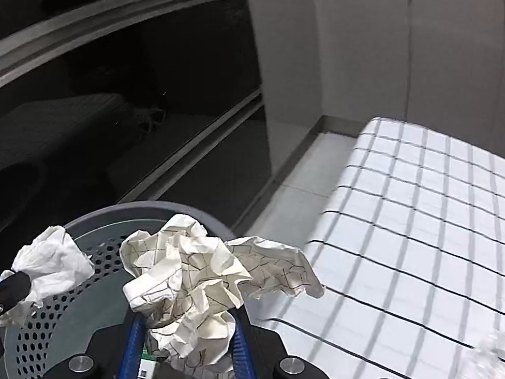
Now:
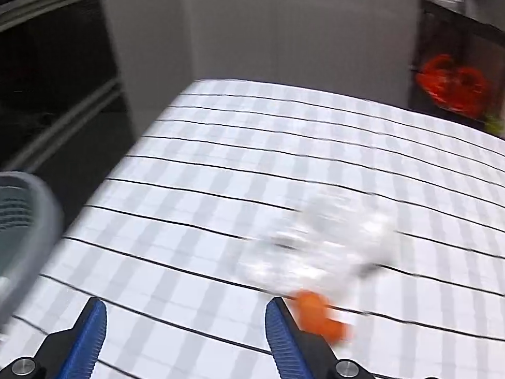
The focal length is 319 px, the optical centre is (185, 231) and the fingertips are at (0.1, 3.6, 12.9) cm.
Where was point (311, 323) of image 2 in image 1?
out of view
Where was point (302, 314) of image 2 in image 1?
out of view
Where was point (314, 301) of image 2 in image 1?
out of view
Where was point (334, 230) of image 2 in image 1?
out of view
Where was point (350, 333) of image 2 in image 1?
out of view
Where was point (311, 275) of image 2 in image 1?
out of view
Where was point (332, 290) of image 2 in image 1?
out of view
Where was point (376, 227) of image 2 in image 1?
out of view
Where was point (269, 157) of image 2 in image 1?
[467, 237]
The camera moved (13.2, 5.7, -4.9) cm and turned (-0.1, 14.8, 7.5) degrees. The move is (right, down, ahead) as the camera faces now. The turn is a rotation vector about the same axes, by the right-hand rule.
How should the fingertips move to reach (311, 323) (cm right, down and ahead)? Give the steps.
Same point in image 1: out of view, so can't triangulate
Estimated depth ≈ 19.0 cm
Right of the camera ≈ 8.2 cm
Down from the camera ≈ 6.0 cm
From the fingertips = (right, down, depth) - fingertips = (8.2, 6.0, 19.0) - (0.1, 3.6, 12.9) = (8.1, 2.4, 6.1) cm
Would the fingertips close on that exact spot? no
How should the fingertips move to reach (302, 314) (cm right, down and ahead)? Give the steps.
Same point in image 1: out of view, so can't triangulate
Estimated depth ≈ 19.6 cm
Right of the camera ≈ 7.8 cm
Down from the camera ≈ 5.5 cm
From the fingertips = (right, down, depth) - fingertips = (7.8, 5.5, 19.6) - (0.1, 3.6, 12.9) = (7.7, 1.9, 6.7) cm
Would the fingertips close on that exact spot? no
